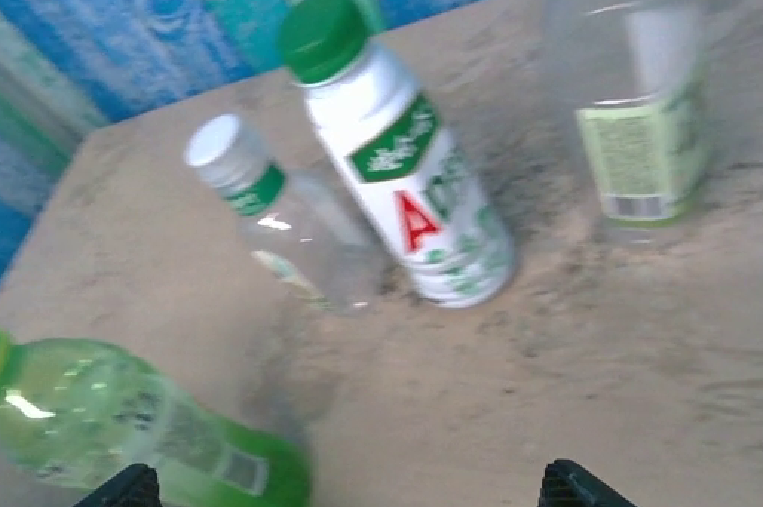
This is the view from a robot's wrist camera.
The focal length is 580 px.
After the white bottle near (407, 180) and the white cap near (218, 143) trade places, the white cap near (218, 143) ends up on which side of where it started in the image, left or right?
Right.

If the aim is to nudge the white cap near (218, 143) so it ends up nearer the white bottle near (407, 180), should the gripper contact the white cap near (218, 143) on its left or right side from the camera's perspective?
Left.

